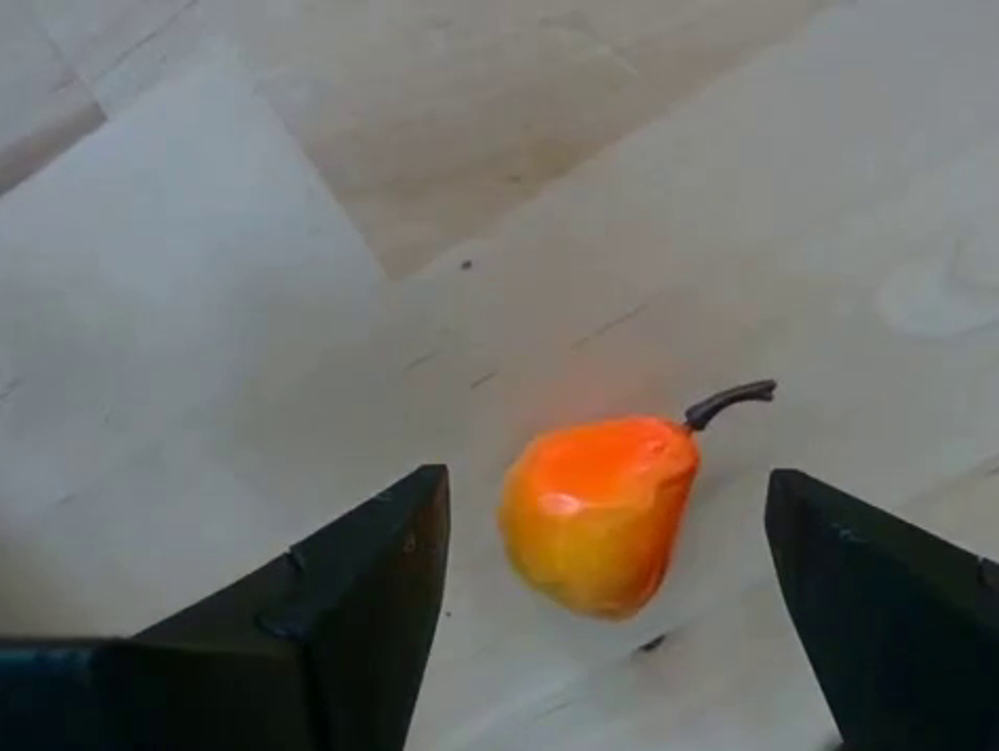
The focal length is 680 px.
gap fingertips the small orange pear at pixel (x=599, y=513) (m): 0.01
